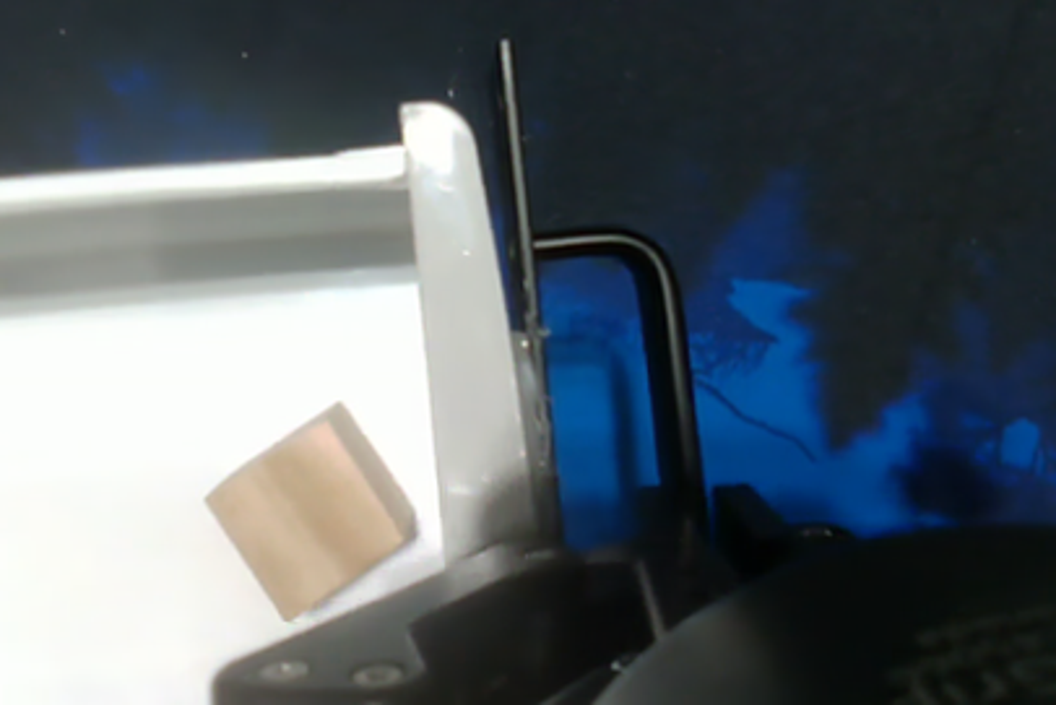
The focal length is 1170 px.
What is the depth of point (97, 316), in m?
0.265
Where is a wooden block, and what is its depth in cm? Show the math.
Position in the image: (316, 513)
Endpoints: (246, 558), (384, 465)
Span in the image = sqrt((384 - 246)**2 + (558 - 465)**2) = 166 px
True span ~ 3.3 cm
Distance = focal length * true span / span in the image = 1170 * 3.3 / 166 = 23.3 cm
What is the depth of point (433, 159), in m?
0.183
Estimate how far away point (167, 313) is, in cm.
26.5
